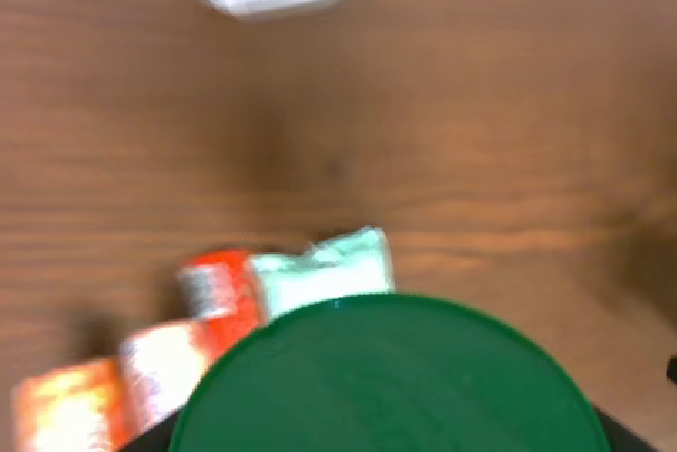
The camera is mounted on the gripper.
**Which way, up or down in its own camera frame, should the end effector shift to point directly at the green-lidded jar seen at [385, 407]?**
up

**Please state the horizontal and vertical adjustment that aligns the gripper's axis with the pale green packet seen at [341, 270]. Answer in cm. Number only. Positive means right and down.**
(-2.3, 6.4)

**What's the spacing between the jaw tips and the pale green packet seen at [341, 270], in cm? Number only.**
20.2

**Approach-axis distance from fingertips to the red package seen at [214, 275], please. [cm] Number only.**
18.3

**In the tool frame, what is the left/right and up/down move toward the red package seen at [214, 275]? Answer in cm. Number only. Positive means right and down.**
(-10.2, 6.5)

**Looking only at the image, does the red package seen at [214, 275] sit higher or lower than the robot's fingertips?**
higher

